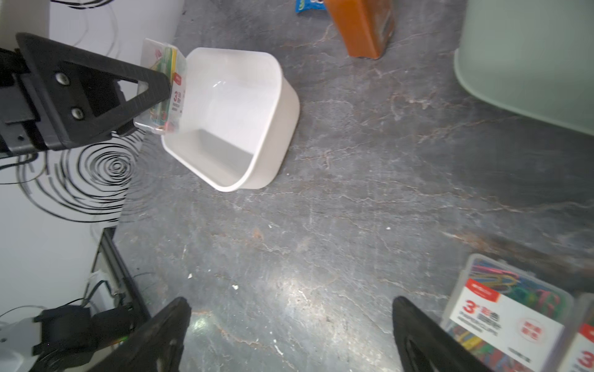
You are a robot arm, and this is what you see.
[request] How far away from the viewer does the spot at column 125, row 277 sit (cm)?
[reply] Approximately 50.1 cm.
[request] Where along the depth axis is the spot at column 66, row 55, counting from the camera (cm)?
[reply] It's 13.7 cm away.
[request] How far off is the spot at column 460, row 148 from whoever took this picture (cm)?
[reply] 18.4 cm, roughly.
